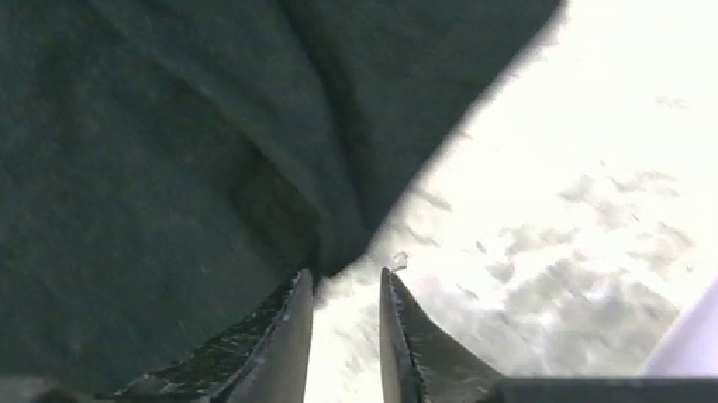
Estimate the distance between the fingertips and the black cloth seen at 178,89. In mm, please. About 76mm
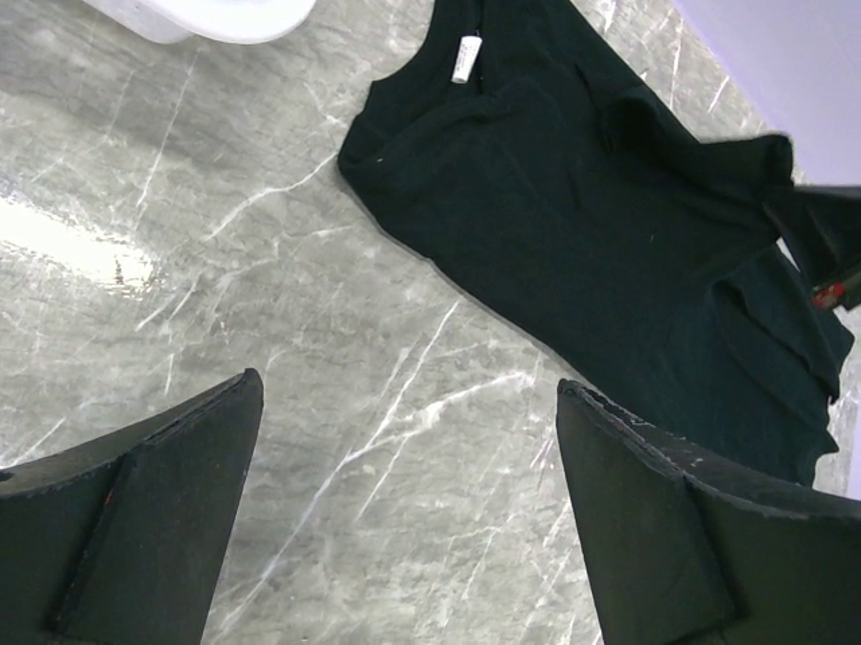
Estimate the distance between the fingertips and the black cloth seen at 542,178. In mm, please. About 286mm
